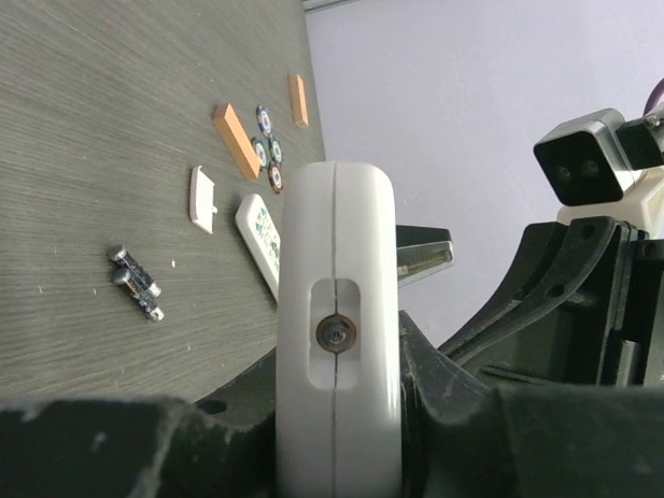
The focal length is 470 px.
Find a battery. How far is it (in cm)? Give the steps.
Position in the image: (119, 255)
Edge pixels: (111, 247), (159, 294)
Span in pixels = √((159 - 111)² + (294 - 247)²) = 67 px
Real span ≈ 4.3 cm
Depth = focal length × real span / span in pixels = 470 × 4.3 / 67 = 30.2 cm
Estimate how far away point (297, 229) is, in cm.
6.4
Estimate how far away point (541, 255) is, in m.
0.22
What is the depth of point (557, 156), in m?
0.24
